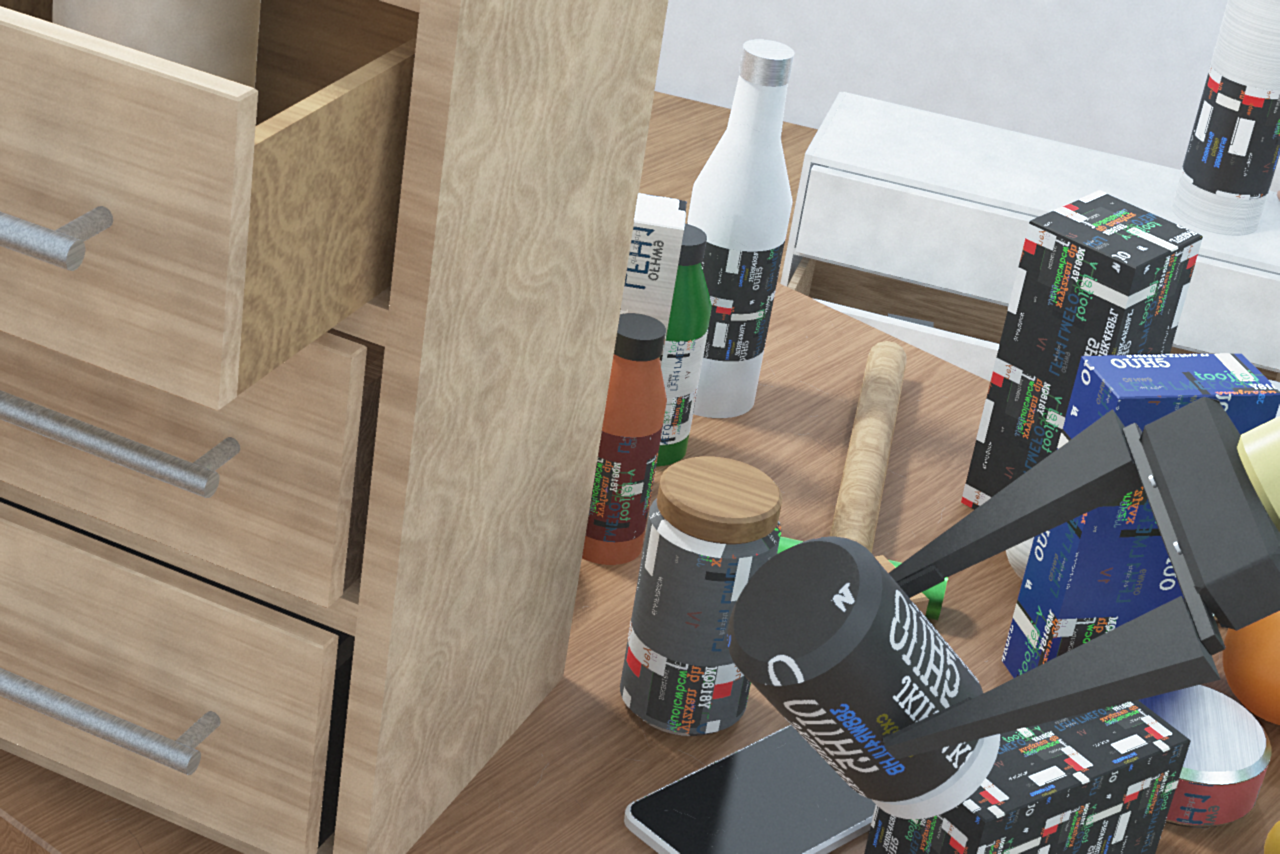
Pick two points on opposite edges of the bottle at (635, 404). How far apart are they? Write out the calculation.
True size ~ 14.3 cm
Edges: (611, 564), (649, 316)
Size in the image = sqrt((649 - 611)**2 + (564 - 316)**2) = 251 px
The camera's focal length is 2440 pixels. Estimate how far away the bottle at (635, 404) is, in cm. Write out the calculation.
Depth = focal length * true size / size in the image = 2440 * 14.3 / 251 = 139.0 cm
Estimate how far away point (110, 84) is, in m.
0.815
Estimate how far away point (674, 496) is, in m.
1.165
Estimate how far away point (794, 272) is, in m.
2.549
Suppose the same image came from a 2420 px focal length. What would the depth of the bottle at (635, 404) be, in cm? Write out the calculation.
Depth = focal length * true size / size in the image = 2420 * 14.3 / 251 = 137.9 cm
